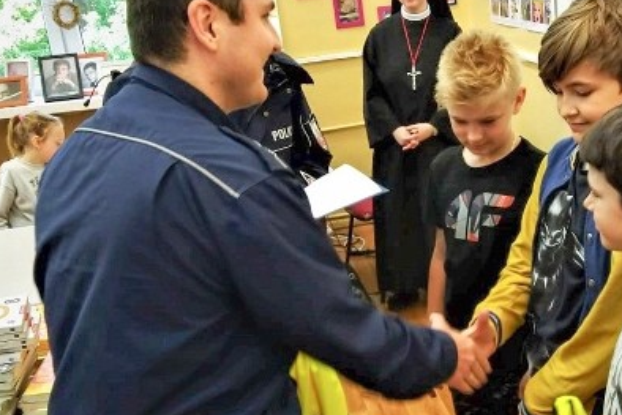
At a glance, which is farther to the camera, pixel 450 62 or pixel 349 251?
pixel 349 251

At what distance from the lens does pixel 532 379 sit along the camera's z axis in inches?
50.5

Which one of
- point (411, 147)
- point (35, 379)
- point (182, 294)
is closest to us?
point (182, 294)

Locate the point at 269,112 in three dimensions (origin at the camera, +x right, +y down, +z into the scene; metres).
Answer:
(-0.14, -0.32, 2.63)

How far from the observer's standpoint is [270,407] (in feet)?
3.60

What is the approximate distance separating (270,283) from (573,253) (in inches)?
22.4

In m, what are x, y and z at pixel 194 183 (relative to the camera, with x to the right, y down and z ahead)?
(-0.15, -0.03, 0.96)

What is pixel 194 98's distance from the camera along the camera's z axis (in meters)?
1.08

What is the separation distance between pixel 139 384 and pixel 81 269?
0.17 meters

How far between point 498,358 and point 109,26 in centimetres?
392

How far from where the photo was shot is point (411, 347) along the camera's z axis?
3.66ft

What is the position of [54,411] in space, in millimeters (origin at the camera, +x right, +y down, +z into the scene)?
(-372, 295, 1094)

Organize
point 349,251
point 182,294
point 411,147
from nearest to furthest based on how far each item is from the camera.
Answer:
1. point 182,294
2. point 411,147
3. point 349,251

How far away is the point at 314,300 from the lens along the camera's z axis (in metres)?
1.00

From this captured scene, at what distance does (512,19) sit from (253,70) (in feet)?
9.61

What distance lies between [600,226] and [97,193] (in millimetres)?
676

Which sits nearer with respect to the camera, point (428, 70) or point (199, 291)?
point (199, 291)

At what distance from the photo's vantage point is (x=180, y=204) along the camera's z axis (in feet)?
3.17

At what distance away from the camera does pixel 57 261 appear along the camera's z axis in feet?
3.43

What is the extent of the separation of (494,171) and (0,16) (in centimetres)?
404

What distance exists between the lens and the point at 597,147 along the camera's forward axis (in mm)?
1033

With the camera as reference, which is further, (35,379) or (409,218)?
(409,218)

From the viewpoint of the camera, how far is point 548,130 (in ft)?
11.6
